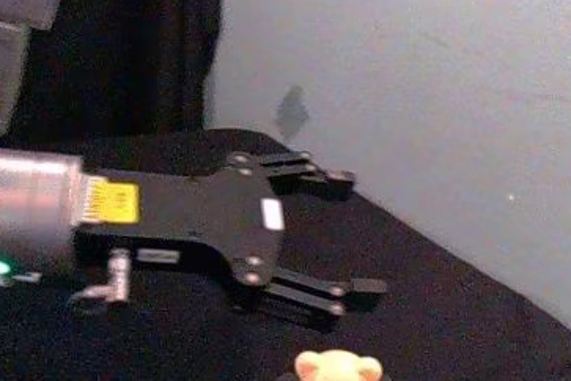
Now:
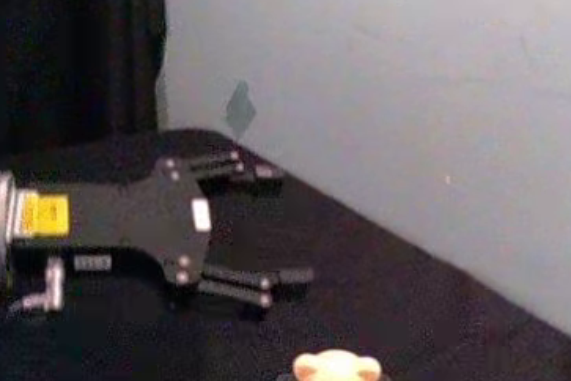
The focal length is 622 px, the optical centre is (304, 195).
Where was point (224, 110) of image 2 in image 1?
[274, 113]
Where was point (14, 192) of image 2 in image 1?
[84, 176]
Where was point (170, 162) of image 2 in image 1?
[241, 158]
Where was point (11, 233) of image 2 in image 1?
[78, 219]
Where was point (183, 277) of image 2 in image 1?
[253, 278]
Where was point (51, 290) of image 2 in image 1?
[115, 281]
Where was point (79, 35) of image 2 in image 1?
[133, 29]
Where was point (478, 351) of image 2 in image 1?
[539, 380]
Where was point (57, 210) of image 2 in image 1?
[126, 198]
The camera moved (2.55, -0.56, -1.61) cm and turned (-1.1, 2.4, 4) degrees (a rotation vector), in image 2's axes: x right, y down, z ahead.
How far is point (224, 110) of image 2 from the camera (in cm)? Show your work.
Match in image 1: (274, 113)
Lens distortion: small
Corrected for the turn = (274, 113) rotated by (1.1, -2.4, -4) degrees = (242, 104)
Disparity in x = 242 − 224 = 18 px
Pixels from centre = 242 − 304 = -62 px
Depth = (focal length × move right − pixels from centre × move ahead) / disparity = (622 × 2.55 − (-62) × (-1.61)) / 18 = (1586.1 − 99.82) / 18 = 1486.28 / 18 = 82.6 cm
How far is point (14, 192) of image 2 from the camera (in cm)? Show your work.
Match in image 1: (84, 176)
Lens distortion: small
Corrected for the turn = (84, 176) rotated by (1.1, -2.4, -4) degrees = (53, 180)
Disparity in x = 53 − 14 = 39 px
Pixels from centre = 53 − 304 = -251 px
Depth = (focal length × move right − pixels from centre × move ahead) / disparity = (622 × 2.55 − (-251) × (-1.61)) / 39 = (1586.1 − 404.11) / 39 = 1181.99 / 39 = 30.3 cm
